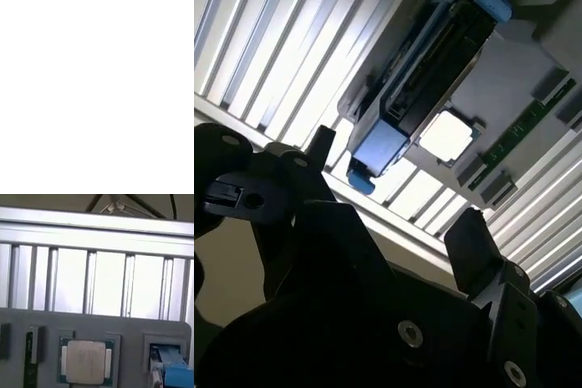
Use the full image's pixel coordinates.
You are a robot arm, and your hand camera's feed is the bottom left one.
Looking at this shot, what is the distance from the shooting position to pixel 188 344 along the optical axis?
0.323 metres

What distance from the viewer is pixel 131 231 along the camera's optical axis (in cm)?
34.4

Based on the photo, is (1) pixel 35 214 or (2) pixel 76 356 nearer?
(2) pixel 76 356

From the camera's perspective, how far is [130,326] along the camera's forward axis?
330mm

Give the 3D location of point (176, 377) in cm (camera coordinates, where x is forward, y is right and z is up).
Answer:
(18.7, 4.6, -5.1)

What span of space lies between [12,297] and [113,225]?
12.7 centimetres

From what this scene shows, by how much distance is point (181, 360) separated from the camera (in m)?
0.220

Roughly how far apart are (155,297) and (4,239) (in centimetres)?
16.5

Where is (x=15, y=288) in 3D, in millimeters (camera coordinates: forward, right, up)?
(356, -83, 1)

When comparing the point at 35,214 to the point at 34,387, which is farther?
the point at 35,214

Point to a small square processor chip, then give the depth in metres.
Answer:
[84,362], 0.319 metres

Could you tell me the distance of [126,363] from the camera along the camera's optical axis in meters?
0.327

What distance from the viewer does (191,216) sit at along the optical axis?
3.620 ft

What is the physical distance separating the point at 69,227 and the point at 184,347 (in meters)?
0.168

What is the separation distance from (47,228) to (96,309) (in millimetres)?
97

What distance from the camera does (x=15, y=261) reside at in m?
0.359

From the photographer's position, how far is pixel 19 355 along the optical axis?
13.36 inches

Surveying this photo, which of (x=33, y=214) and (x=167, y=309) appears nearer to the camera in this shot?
(x=167, y=309)
